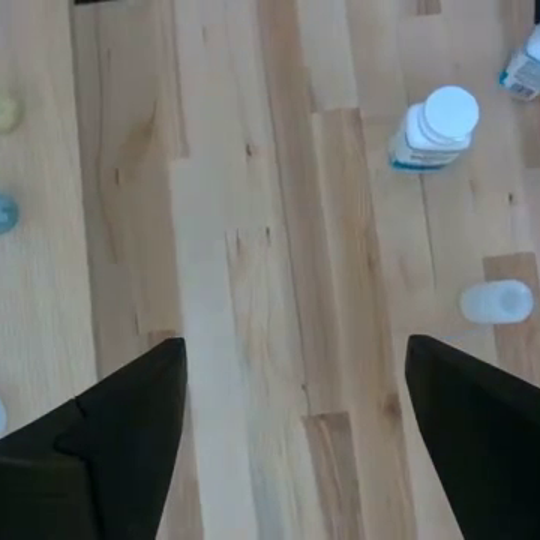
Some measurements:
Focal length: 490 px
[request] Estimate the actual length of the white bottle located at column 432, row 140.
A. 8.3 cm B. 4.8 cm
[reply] A
